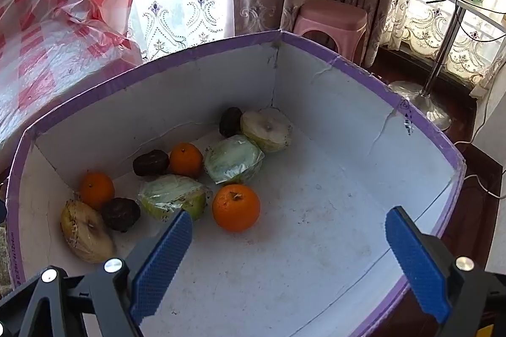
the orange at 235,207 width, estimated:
4.3cm
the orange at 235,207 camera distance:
21.6cm
